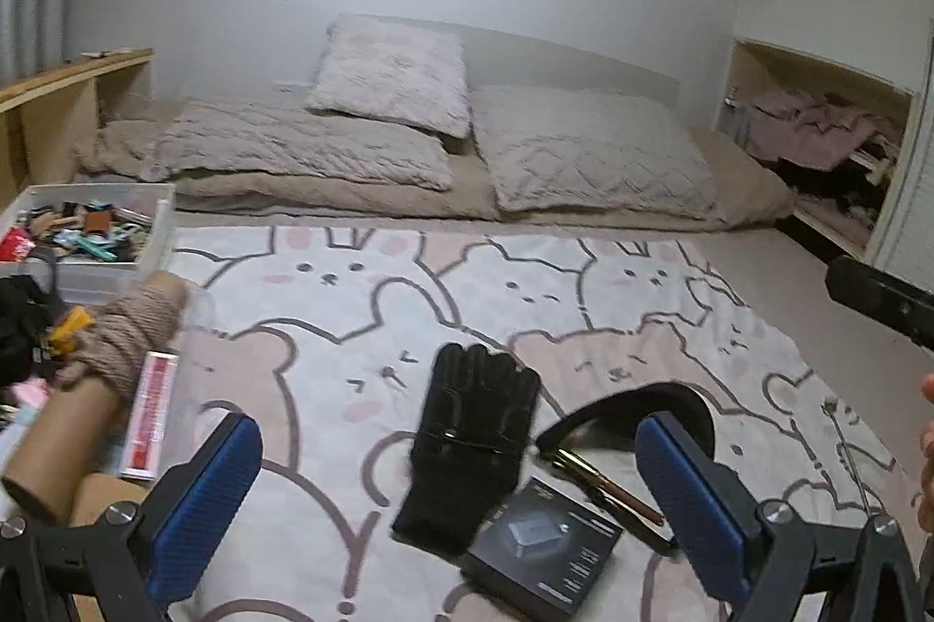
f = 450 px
Question: In this photo, which way must the black suede glove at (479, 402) travel vertically to reach the black charger box at (540, 554): up or down?
Answer: down

Question: does moving the black charger box at (540, 554) to the black suede glove mean bringing it closer to the camera or farther from the camera?
Answer: farther

Question: Does the black suede glove have a width below 15 centimeters? (yes/no)
Answer: yes

